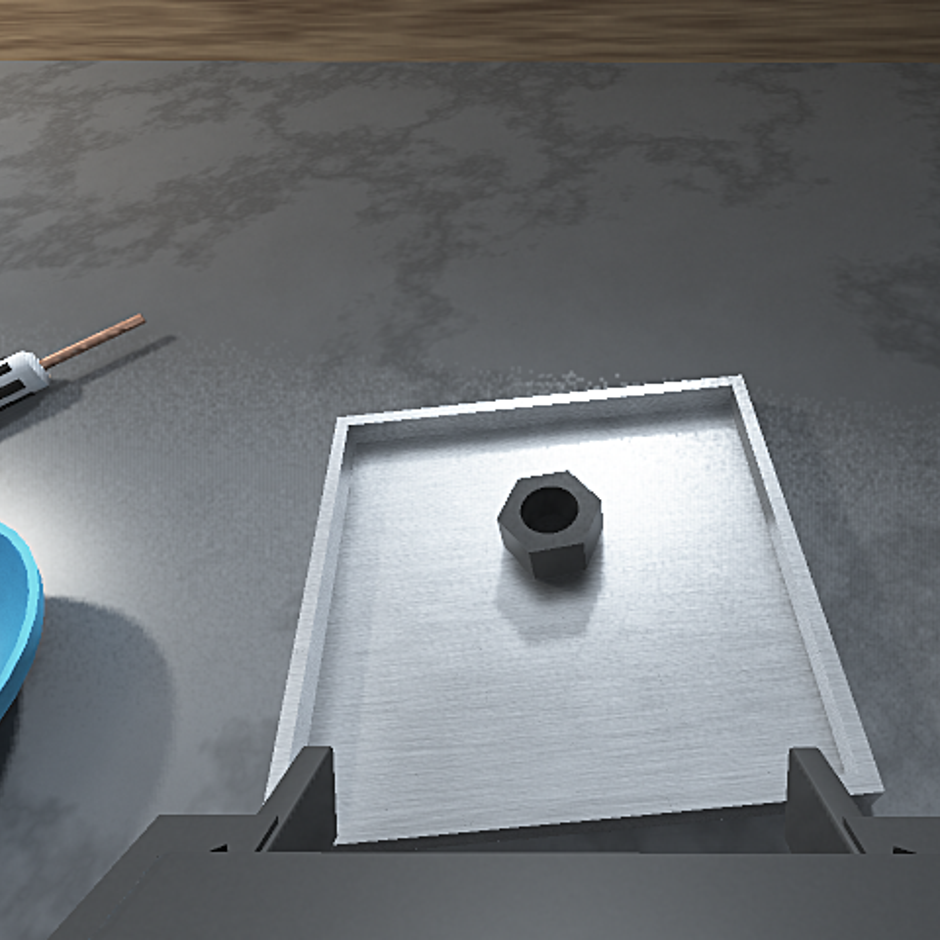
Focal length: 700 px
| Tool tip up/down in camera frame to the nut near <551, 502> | Up |
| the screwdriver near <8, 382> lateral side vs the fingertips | Left |
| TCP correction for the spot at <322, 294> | Left by 126 mm, up by 101 mm |
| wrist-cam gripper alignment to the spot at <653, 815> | Right by 24 mm, down by 53 mm |
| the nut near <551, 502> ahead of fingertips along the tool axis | 151 mm |
